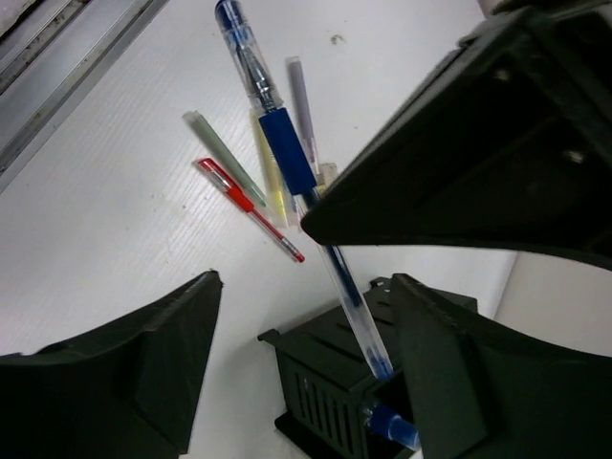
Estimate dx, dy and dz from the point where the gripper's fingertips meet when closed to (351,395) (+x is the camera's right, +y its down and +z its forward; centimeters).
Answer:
(3.6, 10.3, 12.7)

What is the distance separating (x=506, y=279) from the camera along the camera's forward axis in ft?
2.33

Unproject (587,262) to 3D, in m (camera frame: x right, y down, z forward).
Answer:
(0.082, 0.010, 0.107)

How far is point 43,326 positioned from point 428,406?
0.27 metres

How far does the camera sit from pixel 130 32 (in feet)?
0.94

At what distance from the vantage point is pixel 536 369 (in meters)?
0.05

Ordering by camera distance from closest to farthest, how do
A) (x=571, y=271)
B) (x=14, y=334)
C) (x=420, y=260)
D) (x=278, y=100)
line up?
1. (x=278, y=100)
2. (x=14, y=334)
3. (x=420, y=260)
4. (x=571, y=271)

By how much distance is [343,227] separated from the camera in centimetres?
12.3

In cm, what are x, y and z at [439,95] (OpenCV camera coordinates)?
(3.6, -3.5, 9.9)

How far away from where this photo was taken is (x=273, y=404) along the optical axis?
395mm

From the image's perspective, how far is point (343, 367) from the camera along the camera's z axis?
30.1 cm

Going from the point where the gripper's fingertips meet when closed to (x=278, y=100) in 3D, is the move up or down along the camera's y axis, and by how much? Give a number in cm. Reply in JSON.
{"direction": "up", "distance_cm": 6.2}

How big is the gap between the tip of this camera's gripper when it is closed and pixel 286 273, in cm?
24.4

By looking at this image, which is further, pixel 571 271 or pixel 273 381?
pixel 571 271

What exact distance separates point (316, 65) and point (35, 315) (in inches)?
13.17

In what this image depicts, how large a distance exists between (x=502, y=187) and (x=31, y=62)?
29.7 cm

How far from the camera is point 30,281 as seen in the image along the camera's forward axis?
10.11 inches

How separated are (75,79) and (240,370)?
11.16 inches

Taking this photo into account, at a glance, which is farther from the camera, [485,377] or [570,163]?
[570,163]

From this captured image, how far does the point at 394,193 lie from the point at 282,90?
11.40 inches

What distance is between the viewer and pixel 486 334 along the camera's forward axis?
0.272ft

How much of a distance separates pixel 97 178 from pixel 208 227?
0.10 m

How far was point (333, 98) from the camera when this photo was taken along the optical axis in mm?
413

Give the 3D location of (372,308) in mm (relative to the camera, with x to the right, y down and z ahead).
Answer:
(74, 85, 399)

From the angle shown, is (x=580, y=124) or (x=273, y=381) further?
(x=273, y=381)

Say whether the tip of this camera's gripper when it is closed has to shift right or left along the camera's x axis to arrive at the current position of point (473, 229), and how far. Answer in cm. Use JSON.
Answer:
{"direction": "right", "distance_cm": 5.2}

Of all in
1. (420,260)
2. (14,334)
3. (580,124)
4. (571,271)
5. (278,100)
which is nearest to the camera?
(580,124)
